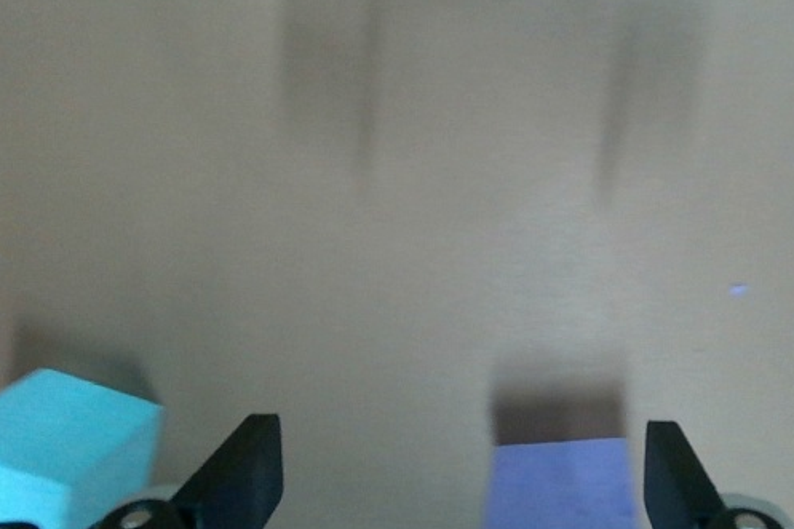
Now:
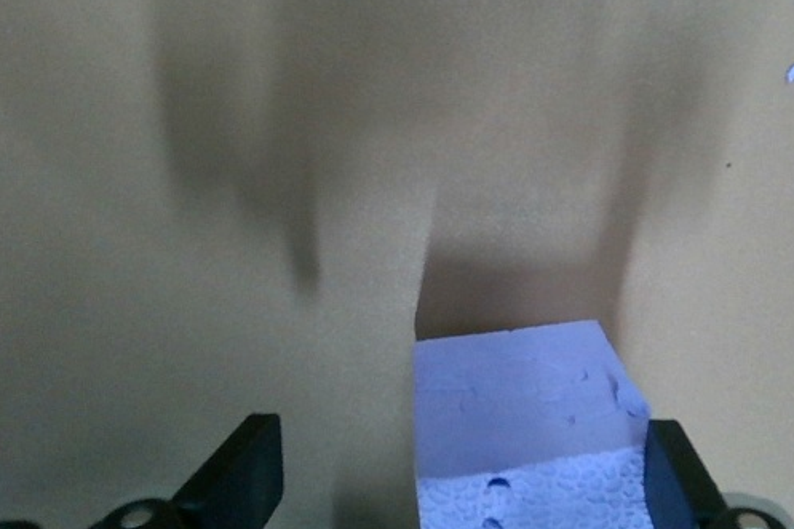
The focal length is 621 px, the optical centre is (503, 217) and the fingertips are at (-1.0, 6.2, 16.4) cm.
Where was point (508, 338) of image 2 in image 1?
[554, 448]
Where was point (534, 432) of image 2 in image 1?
[563, 517]
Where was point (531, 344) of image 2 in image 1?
[568, 454]
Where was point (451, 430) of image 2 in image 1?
[509, 511]
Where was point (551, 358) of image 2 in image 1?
[581, 465]
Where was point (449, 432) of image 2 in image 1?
[508, 512]
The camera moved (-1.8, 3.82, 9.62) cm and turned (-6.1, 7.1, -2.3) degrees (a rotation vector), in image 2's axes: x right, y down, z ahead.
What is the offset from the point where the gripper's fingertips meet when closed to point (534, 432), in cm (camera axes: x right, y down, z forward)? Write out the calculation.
Same point in image 1: (563, 517)
Lens distortion: small
Without the rotation = (563, 517) rotated by (6.1, -7.1, 2.3) degrees = (475, 439)
Parallax in x = 475 - 534 = -59 px
Pixels from centre = 475 - 503 = -28 px
Depth = (focal length · move right - pixels from centre · move ahead) / parallax = (621 · (-1.8) - (-28) · 9.62) / (-59) = (-1117.8 - (-269.36)) / (-59) = -848.44 / (-59) = 14.4 cm
Right of the camera = (x - centre x) · depth / focal length = (534 - 503) · 14.4 / 621 = 0.7 cm
Down from the camera = (y - centre y) · depth / focal length = (432 - 217) · 14.4 / 621 = 5.0 cm
From the fingertips = (right, down, depth) - fingertips = (0.7, 5.0, 14.4) - (-1.0, 6.2, 16.4) = (1.7, -1.2, -2.0) cm
Between the fingers? maybe
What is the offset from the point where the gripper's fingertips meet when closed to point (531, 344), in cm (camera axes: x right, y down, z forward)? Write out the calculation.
Same point in image 1: (568, 454)
Lens distortion: small
Without the rotation = (568, 454) rotated by (6.1, -7.1, 2.3) degrees = (482, 381)
Parallax in x = 482 - 531 = -49 px
Pixels from centre = 482 - 503 = -21 px
Depth = (focal length · move right - pixels from centre · move ahead) / parallax = (621 · (-1.8) - (-21) · 9.62) / (-49) = (-1117.8 - (-202.02)) / (-49) = -915.78 / (-49) = 18.7 cm
Right of the camera = (x - centre x) · depth / focal length = (531 - 503) · 18.7 / 621 = 0.8 cm
Down from the camera = (y - centre y) · depth / focal length = (344 - 217) · 18.7 / 621 = 3.8 cm
From the fingertips = (right, down, depth) - fingertips = (0.8, 3.8, 18.7) - (-1.0, 6.2, 16.4) = (1.8, -2.4, 2.3) cm
Between the fingers? no
